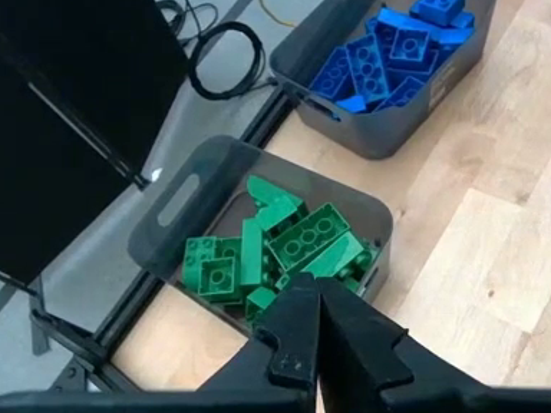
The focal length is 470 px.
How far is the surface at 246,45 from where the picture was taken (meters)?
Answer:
Depth: 1.839m.
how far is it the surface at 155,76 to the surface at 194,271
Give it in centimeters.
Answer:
About 141.4cm.
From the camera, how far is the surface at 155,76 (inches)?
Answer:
Estimated at 66.7in.
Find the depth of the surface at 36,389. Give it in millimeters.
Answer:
The depth is 1419mm.
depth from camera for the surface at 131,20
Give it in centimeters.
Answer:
153.6cm or so.
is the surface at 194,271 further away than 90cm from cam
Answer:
No.
